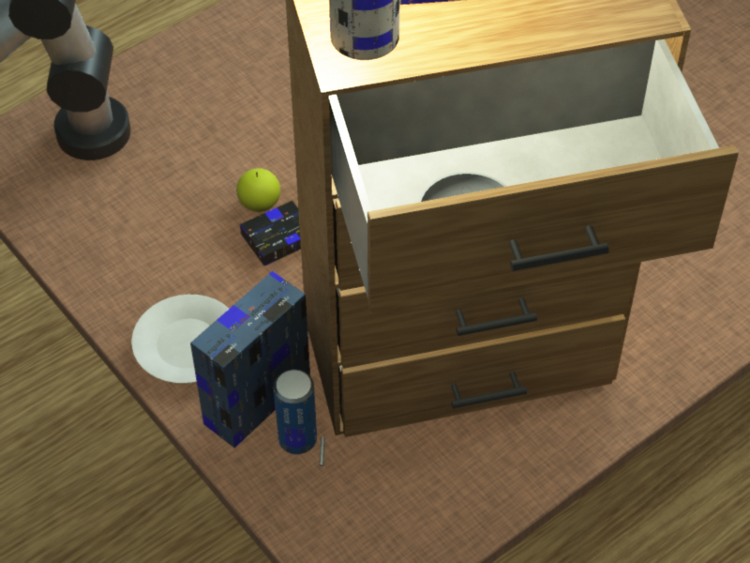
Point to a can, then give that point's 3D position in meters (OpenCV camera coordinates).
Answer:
(295, 411), at (-0.103, 0.169, 2.023)

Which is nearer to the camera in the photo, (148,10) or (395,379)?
(395,379)

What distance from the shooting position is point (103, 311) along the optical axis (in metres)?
2.260

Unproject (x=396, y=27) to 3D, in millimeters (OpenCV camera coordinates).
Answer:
(22, -264, 1619)

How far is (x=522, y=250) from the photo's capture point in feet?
5.277

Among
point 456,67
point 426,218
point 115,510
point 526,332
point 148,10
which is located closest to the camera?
point 426,218

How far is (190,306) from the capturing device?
2.251m

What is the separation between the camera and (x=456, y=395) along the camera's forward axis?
206.3 cm

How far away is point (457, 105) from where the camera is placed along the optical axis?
1.721 metres

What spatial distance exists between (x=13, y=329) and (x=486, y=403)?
1.304 m

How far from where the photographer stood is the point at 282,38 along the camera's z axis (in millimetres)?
2610

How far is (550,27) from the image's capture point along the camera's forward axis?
1665 millimetres

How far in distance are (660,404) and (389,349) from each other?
42.9 cm

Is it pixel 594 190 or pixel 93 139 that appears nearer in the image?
pixel 594 190

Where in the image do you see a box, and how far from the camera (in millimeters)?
[274,233], 2318 millimeters

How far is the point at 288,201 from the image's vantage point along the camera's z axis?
239.0cm

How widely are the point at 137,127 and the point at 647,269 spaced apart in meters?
0.837

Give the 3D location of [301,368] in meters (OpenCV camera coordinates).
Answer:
(-0.102, 0.120, 2.149)

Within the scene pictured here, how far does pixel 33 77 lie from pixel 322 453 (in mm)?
1738
